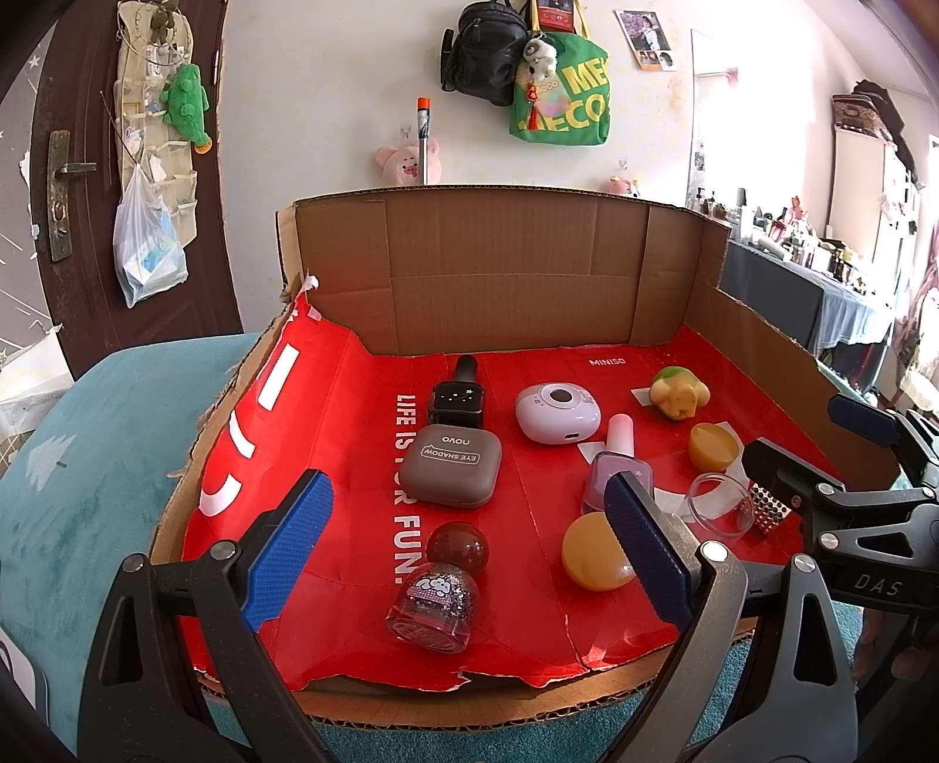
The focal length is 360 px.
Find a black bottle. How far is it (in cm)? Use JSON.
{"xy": [458, 399], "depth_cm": 22.0}
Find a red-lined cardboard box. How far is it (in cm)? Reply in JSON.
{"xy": [364, 411], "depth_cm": 23.5}
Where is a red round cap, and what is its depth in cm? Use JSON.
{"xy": [458, 548], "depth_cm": 13.2}
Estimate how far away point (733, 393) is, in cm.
24.1
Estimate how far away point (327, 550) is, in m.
0.144
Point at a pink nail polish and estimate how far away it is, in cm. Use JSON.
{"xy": [614, 463], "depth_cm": 17.2}
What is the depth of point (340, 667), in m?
0.097
